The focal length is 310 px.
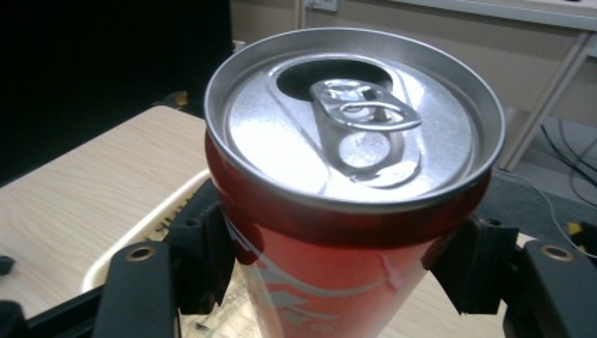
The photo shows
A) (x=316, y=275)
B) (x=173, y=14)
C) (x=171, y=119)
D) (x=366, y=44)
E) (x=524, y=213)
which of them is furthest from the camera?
(x=524, y=213)

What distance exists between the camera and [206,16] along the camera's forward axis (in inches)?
52.89

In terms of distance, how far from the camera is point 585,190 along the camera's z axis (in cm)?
147.4

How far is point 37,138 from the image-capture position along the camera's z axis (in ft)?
3.161

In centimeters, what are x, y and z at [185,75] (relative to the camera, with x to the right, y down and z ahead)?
(-51.8, -43.9, 140.9)

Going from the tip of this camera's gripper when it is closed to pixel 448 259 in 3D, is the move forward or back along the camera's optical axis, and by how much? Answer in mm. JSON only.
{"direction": "back", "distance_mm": 31}

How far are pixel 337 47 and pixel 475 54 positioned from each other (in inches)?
61.15

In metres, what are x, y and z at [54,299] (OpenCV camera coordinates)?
(-0.280, 0.149, 0.350)

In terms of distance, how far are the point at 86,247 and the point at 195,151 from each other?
0.750 ft

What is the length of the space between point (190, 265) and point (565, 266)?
0.079 metres

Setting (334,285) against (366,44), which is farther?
(366,44)

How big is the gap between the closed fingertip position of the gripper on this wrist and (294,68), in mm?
46

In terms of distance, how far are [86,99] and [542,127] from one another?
228.4 centimetres

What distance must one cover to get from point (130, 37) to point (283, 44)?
1.271 metres

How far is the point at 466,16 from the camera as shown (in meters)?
1.275

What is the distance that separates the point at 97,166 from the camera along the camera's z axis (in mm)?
521

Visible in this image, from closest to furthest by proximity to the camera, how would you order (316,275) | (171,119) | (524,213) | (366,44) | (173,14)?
(316,275) < (366,44) < (171,119) < (173,14) < (524,213)

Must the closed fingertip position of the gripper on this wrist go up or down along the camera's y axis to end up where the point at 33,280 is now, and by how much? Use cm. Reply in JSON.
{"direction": "down", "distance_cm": 12.5}

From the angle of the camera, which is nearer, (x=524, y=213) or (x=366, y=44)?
(x=366, y=44)

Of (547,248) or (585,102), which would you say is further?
(585,102)

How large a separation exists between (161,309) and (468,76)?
8.8 cm

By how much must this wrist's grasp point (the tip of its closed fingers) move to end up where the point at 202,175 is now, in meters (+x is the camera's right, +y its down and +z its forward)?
(-0.100, -0.003, 0.179)

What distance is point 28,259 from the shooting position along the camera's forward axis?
0.385 metres

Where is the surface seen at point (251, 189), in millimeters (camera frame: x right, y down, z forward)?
(-8, 4, 57)

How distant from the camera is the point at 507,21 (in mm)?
1219

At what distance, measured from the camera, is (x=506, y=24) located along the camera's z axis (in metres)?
1.227

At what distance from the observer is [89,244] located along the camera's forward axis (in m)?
0.404
